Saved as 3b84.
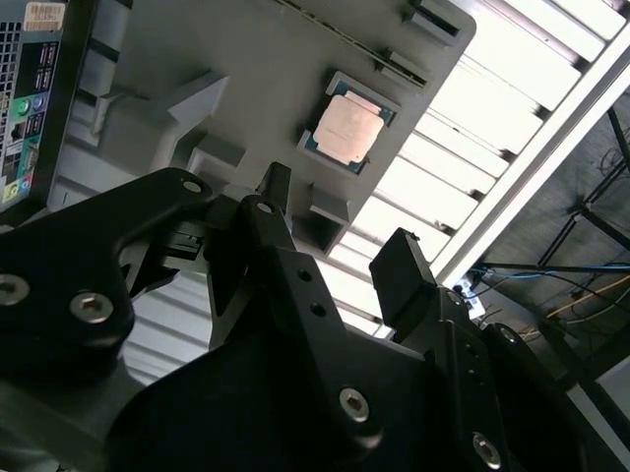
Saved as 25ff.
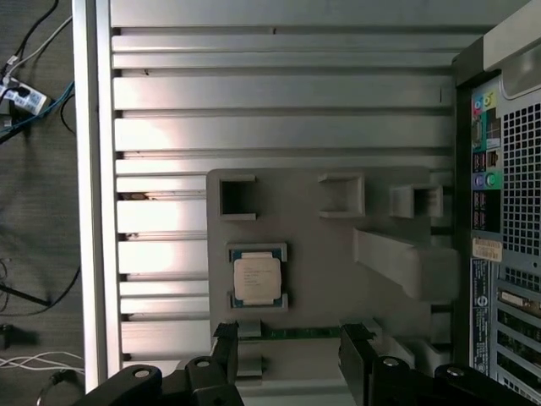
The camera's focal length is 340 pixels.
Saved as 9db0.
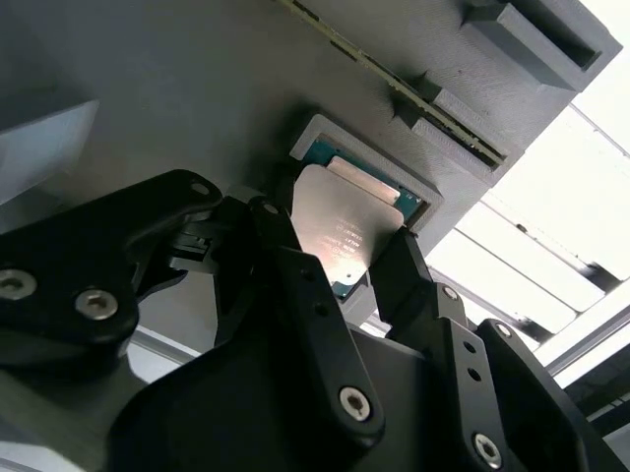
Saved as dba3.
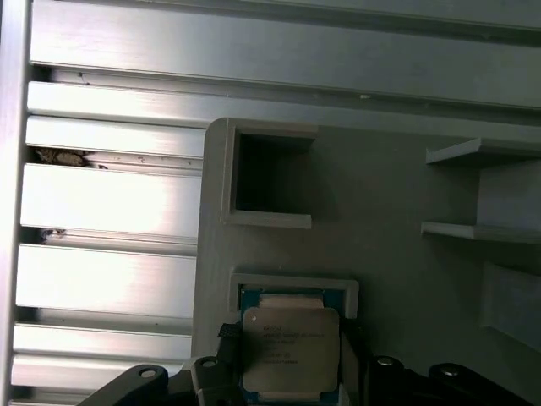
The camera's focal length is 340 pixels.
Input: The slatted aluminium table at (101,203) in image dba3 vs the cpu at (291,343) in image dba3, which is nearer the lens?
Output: The cpu.
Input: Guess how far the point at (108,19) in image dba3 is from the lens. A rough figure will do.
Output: 16 centimeters.
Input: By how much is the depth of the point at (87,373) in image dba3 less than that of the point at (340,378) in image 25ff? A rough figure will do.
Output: 16 centimeters.
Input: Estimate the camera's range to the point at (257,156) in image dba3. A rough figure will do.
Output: 16 centimeters.
